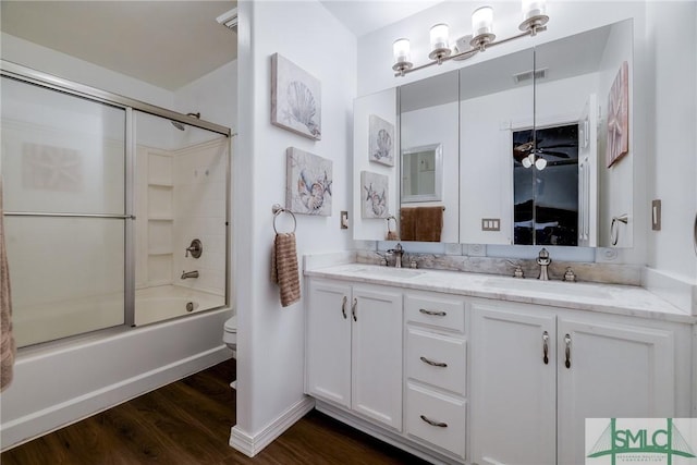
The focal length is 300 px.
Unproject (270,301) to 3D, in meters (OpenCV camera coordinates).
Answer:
(-0.42, 0.37, 1.61)

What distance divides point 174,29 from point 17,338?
2477 millimetres

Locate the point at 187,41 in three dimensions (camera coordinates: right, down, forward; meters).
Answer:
(-1.32, -1.56, 2.43)

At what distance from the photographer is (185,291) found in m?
3.06

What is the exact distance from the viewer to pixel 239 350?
1.56m

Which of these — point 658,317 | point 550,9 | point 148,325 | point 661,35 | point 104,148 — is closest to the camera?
point 658,317

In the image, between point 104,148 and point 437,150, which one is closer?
point 437,150

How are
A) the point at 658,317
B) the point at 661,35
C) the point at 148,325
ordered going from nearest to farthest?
the point at 658,317 < the point at 661,35 < the point at 148,325

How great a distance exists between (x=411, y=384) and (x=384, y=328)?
0.29 meters

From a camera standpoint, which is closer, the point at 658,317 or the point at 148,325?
the point at 658,317

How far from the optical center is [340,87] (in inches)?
83.6

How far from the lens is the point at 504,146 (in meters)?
1.68

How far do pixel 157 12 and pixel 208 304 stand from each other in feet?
7.58

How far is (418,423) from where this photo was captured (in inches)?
56.3

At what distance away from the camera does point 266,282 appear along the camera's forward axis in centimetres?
159

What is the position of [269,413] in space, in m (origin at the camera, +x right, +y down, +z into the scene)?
(-0.43, 0.98, 1.60)

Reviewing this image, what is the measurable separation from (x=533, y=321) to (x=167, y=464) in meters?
1.78

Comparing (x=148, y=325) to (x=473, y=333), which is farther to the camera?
(x=148, y=325)

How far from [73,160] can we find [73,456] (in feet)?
7.37

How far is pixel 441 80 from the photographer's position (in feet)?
6.12

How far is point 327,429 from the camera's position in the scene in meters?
1.70

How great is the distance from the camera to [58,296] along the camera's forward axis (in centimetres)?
244

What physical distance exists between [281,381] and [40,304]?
2.20m
